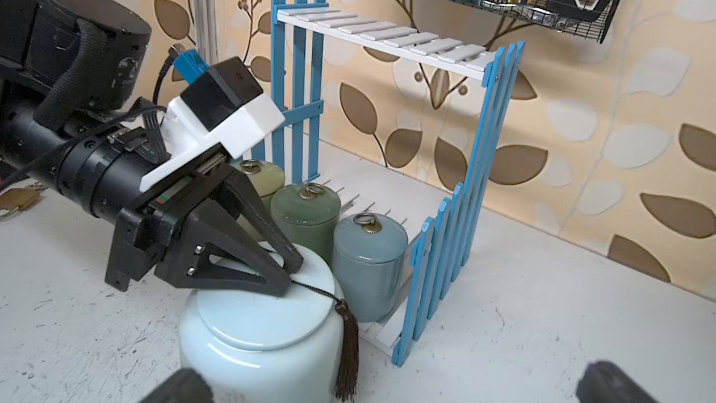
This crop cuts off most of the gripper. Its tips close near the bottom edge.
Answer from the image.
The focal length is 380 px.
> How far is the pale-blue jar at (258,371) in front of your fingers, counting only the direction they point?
approx. 0.10 m
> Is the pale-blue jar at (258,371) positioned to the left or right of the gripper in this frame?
left
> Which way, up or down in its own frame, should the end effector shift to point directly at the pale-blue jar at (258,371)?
down
